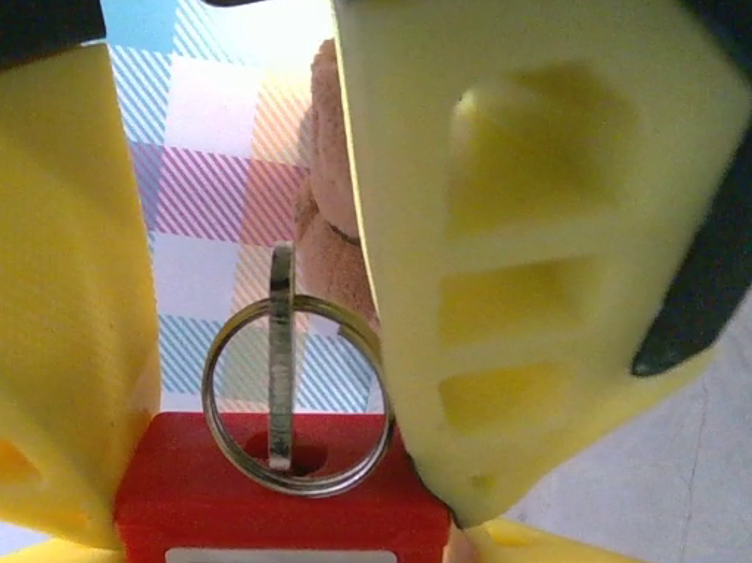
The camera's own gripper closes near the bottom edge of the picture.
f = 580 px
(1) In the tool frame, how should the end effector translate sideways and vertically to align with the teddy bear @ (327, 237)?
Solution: It's 25 mm to the right and 77 mm down in the gripper's frame.
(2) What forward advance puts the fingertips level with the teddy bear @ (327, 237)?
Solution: 404 mm or so.
